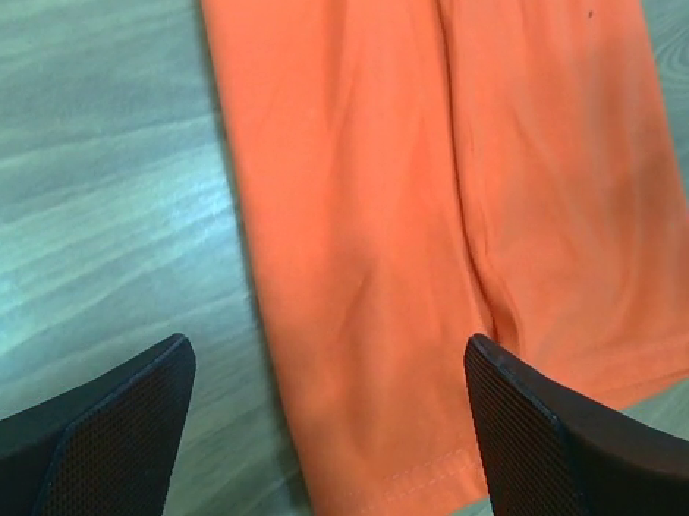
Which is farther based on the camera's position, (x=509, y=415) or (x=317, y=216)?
(x=317, y=216)

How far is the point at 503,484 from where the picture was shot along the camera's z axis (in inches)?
4.45

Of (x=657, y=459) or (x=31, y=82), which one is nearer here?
(x=657, y=459)

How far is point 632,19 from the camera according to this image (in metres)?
0.285

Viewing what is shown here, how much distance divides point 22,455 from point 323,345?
115 millimetres

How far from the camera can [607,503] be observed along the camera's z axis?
67 millimetres

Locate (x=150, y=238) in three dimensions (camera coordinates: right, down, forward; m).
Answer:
(-0.058, -0.006, 0.173)

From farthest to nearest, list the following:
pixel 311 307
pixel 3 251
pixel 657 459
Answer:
pixel 311 307 > pixel 3 251 > pixel 657 459

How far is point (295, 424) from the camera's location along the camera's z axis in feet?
0.579

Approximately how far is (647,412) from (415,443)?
12.8cm

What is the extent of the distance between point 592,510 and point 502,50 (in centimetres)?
21.4

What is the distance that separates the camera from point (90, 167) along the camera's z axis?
0.169 metres

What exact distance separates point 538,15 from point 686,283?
0.141 metres

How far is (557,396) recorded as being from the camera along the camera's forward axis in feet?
0.324

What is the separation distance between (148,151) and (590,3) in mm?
219

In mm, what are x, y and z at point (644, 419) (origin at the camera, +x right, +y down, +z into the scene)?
(133, 72, 250)

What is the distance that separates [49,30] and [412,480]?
17.7cm

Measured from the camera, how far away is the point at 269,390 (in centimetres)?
18.1

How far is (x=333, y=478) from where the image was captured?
17.5cm

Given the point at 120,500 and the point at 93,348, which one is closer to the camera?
the point at 120,500

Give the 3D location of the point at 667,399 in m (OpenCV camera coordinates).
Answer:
(0.148, 0.065, 0.258)

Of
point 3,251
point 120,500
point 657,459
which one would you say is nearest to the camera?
point 657,459

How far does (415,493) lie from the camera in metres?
0.182
